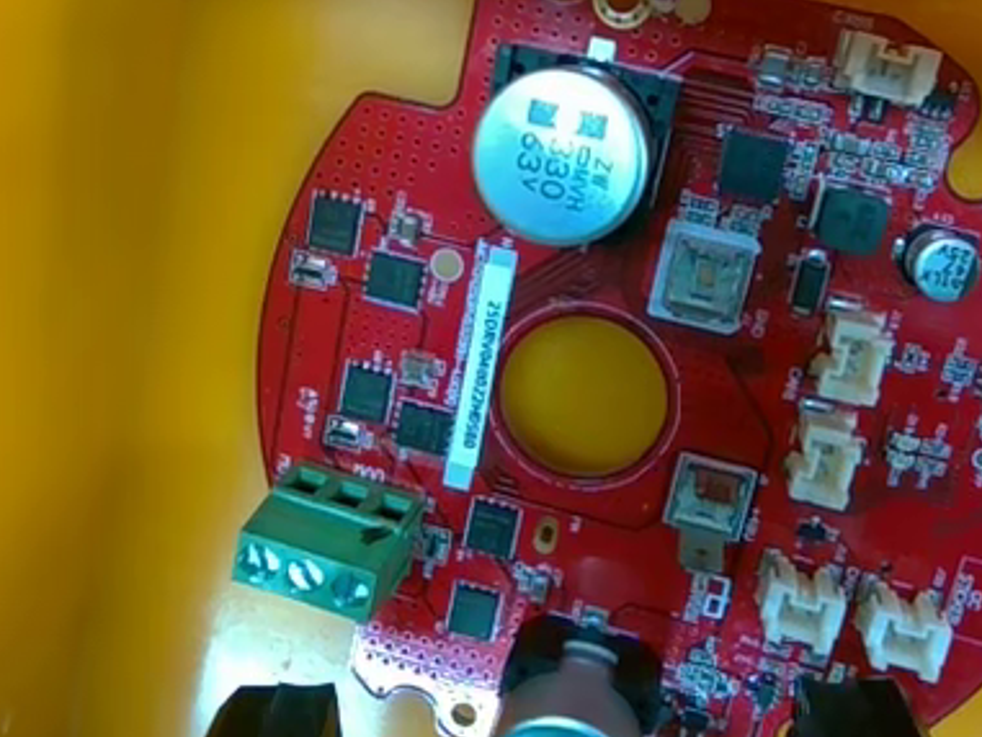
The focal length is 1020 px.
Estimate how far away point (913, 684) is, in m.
0.111
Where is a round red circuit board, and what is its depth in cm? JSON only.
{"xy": [730, 392], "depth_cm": 10.8}
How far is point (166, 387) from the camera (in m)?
0.118
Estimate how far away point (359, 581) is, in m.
0.103
